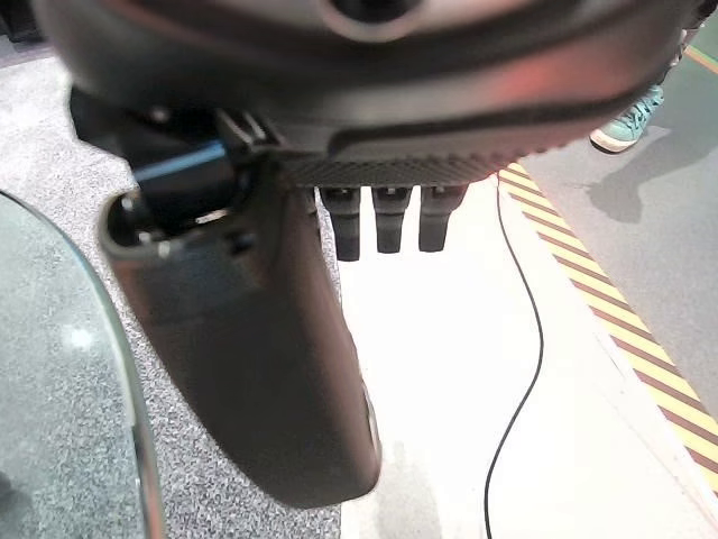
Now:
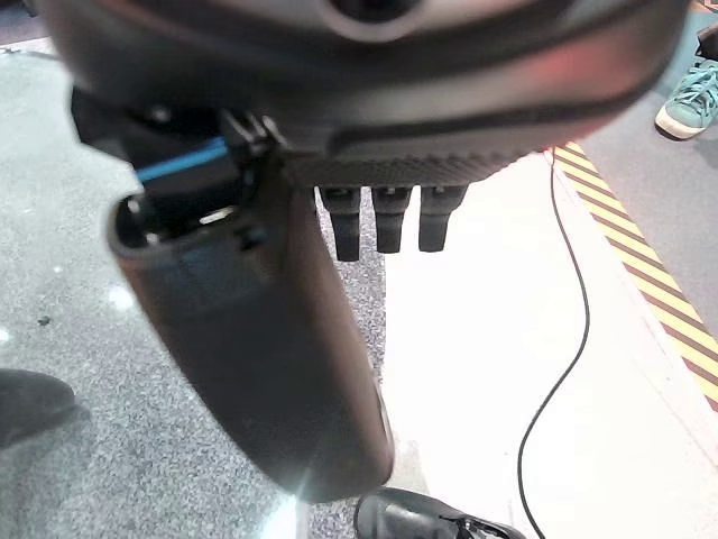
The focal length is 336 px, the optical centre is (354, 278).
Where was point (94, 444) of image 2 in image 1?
[37, 532]
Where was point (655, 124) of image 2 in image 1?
[591, 140]
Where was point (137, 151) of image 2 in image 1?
on the gripper
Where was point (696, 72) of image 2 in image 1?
hidden
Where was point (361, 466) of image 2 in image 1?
on the gripper
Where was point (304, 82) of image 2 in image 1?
on the gripper
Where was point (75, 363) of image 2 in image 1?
[12, 442]
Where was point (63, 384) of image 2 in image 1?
out of view
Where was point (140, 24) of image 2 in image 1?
on the gripper
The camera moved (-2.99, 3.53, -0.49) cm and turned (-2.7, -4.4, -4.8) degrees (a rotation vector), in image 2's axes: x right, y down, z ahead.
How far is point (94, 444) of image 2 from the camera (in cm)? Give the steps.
In image 1: (37, 532)
Lens distortion: too large to triangulate
Depth ~ 40.9 cm
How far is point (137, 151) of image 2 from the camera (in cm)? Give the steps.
In image 1: it moves with the camera, so can't triangulate
Depth ~ 5.0 cm
